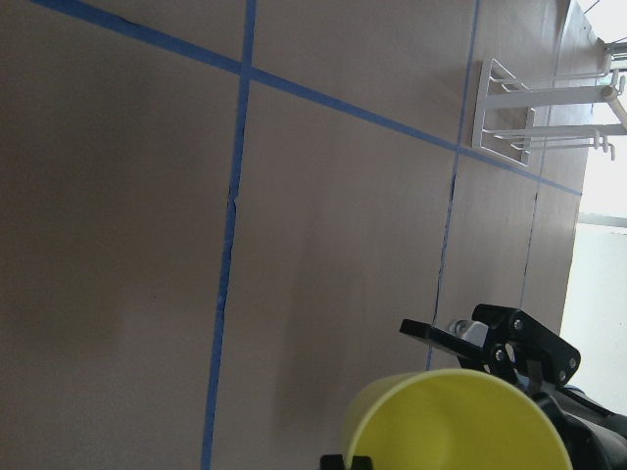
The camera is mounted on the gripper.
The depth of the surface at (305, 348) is 460 mm.
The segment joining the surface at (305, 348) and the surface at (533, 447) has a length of 268 mm.
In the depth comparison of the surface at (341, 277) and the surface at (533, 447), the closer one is the surface at (533, 447).
